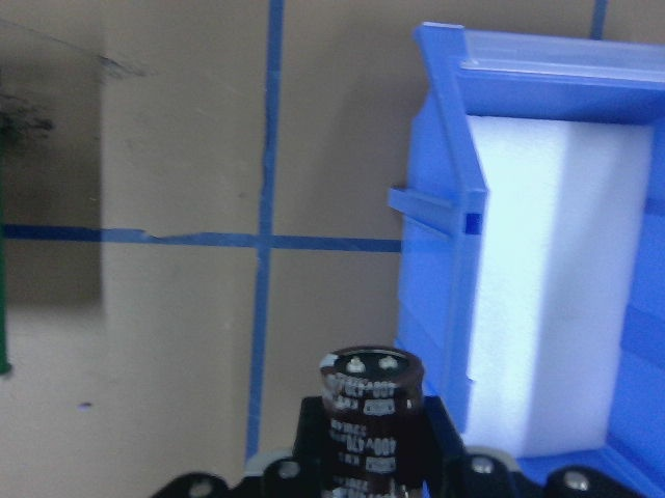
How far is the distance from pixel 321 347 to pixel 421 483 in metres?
0.239

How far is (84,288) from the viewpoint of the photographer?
33.3 cm

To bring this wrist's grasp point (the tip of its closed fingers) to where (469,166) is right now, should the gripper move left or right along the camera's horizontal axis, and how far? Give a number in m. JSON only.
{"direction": "right", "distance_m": 0.056}

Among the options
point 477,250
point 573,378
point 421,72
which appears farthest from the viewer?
point 573,378

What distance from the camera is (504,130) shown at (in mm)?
348

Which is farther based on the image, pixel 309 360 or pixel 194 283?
pixel 309 360

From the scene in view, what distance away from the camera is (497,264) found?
0.366m

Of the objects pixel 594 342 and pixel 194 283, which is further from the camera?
pixel 594 342

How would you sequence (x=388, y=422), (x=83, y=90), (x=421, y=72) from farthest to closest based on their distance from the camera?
(x=421, y=72)
(x=83, y=90)
(x=388, y=422)

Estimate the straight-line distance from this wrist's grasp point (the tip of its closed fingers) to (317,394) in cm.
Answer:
23.2

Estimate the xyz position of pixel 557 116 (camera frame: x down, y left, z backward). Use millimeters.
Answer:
(-95, -160, -350)

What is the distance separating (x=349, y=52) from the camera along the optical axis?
13.06 inches

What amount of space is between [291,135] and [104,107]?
0.405 feet

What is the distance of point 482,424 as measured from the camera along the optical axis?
39.2cm

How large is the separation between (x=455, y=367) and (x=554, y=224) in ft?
0.563

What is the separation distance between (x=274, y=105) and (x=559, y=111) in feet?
0.660

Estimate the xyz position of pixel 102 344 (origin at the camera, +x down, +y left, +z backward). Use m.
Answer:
(0.071, 0.170, -0.344)

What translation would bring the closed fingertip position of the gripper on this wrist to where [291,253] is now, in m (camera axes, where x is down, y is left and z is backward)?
(-0.054, 0.046, -0.194)

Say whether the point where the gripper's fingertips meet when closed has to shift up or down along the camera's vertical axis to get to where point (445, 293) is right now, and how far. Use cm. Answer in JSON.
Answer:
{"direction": "up", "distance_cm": 3.3}

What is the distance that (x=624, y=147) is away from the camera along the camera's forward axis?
1.193 ft

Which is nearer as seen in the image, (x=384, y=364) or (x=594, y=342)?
(x=384, y=364)

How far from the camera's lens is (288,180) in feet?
1.125

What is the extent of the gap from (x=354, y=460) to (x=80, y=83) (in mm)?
297

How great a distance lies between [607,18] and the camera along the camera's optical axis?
0.353 m

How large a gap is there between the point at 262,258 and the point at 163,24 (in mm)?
169

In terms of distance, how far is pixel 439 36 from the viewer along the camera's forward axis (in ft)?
0.945

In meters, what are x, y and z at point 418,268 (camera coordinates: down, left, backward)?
(0.015, -0.054, -0.327)
